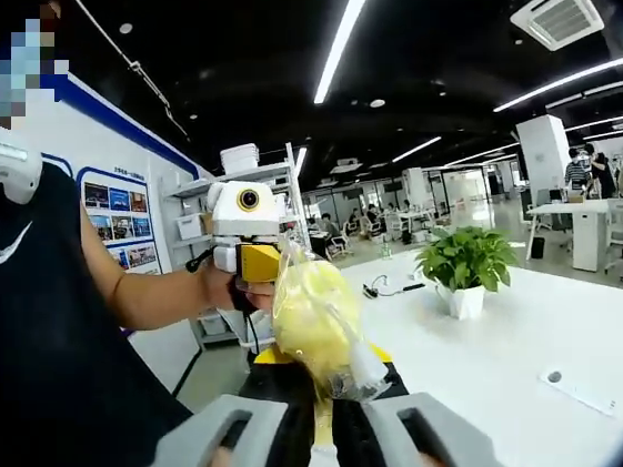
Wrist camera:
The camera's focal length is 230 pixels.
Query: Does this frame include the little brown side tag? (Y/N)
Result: N
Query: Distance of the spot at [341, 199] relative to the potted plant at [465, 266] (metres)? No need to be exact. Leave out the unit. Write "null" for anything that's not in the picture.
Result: 5.3
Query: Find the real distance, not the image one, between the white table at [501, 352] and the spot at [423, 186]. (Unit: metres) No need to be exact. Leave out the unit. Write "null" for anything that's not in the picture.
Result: 5.5
